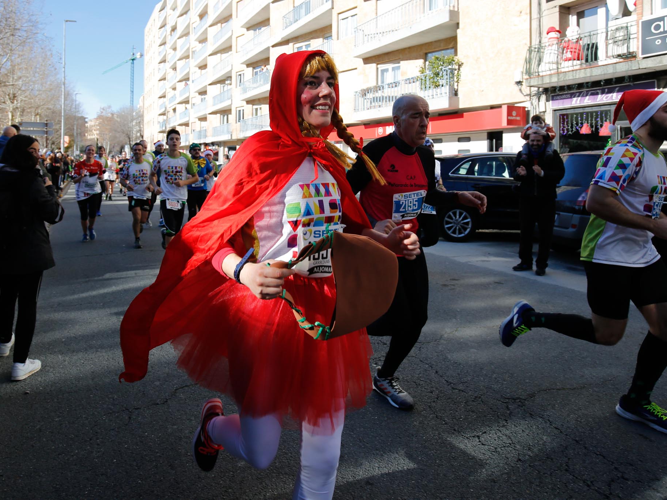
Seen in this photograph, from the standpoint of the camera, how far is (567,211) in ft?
28.4

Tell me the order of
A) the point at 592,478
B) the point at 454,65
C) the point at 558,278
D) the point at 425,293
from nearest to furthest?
1. the point at 592,478
2. the point at 425,293
3. the point at 558,278
4. the point at 454,65

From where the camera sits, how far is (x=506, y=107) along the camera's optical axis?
20.1 m

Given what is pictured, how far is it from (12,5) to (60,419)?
97.8ft

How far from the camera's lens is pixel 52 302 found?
6.62 m

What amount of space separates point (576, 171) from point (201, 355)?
7.86 metres

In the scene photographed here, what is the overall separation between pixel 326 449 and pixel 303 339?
0.39 m

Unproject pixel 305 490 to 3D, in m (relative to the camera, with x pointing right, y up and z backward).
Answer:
(-0.10, -0.84, -2.04)

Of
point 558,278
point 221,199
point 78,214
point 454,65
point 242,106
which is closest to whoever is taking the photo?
point 221,199

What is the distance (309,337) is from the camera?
2.10 meters

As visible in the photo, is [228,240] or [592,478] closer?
[228,240]

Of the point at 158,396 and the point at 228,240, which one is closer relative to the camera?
the point at 228,240

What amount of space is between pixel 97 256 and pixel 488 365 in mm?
7637

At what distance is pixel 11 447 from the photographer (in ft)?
10.4

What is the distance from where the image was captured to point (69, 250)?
10.7m

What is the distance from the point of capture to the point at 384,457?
119 inches

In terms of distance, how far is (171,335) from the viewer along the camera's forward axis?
2.40 metres

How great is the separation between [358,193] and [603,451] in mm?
1946

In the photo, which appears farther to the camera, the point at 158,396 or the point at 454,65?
the point at 454,65

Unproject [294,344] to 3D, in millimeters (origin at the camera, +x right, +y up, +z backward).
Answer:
(-141, -339, -2096)

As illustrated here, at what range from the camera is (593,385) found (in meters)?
4.01

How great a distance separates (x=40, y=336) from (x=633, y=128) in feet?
16.3

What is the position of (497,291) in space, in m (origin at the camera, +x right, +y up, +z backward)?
(1.96, -0.49, -7.02)
